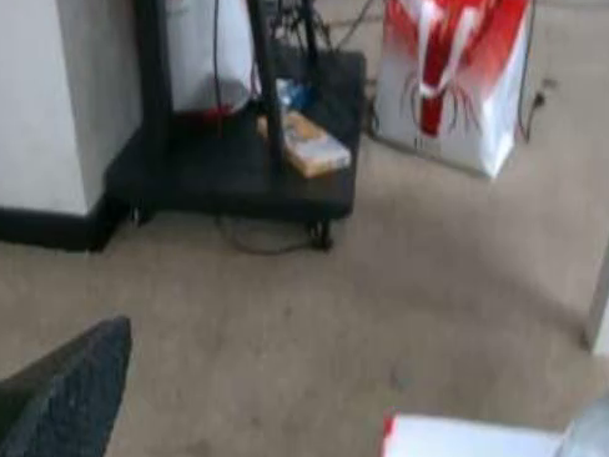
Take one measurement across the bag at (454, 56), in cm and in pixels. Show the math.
Real size ≈ 28.9 cm
Opposite edges: (382, 46), (522, 66)
Size in pixels = √((522 − 382)² + (66 − 46)²) = 141 px
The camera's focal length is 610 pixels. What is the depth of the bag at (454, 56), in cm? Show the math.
Depth = focal length × real size ÷ size in pixels = 610 × 28.9 ÷ 141 = 125.0 cm
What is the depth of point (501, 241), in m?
1.09
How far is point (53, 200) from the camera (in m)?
0.96
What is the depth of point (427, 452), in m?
0.30
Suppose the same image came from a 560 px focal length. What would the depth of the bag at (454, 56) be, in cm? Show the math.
Depth = focal length × real size ÷ size in pixels = 560 × 28.9 ÷ 141 = 114.8 cm
